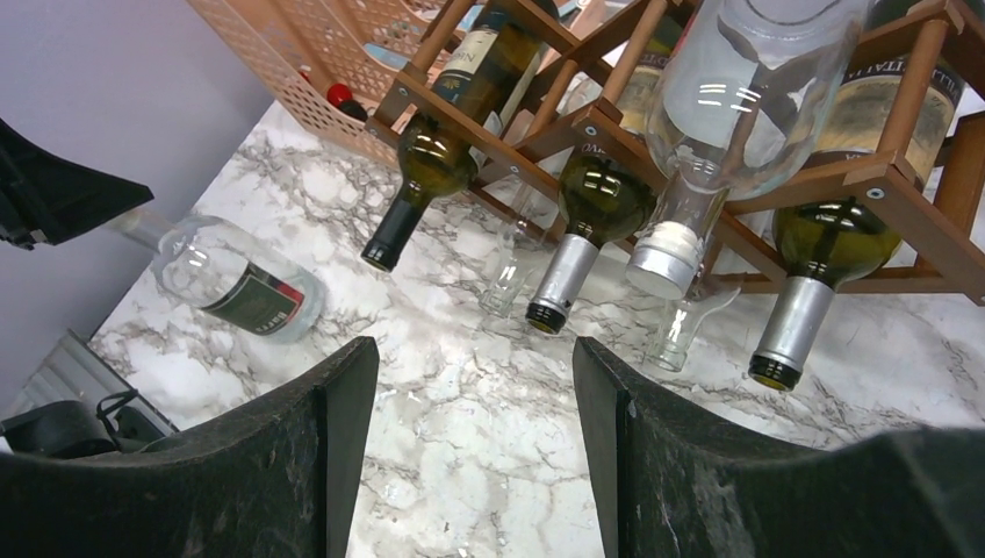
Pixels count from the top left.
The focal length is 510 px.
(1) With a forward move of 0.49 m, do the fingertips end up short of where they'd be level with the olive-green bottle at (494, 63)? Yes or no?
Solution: no
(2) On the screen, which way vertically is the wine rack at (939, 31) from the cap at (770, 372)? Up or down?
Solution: up
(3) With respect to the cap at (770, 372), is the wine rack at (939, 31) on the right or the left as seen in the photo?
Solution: right
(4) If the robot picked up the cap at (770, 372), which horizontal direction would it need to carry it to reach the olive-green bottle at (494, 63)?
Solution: left
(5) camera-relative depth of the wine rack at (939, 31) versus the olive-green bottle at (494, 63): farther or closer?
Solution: closer
